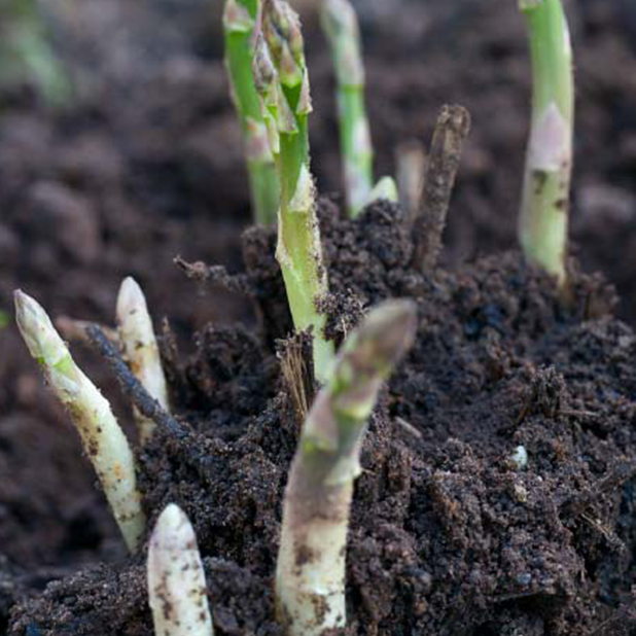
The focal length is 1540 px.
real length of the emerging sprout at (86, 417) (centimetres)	8.6
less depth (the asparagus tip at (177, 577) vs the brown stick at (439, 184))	asparagus tip
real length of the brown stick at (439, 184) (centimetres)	5.9
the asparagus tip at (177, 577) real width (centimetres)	1.5
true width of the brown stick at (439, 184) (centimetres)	1.0
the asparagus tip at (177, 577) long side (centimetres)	3.6
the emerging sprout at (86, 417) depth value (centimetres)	48.7
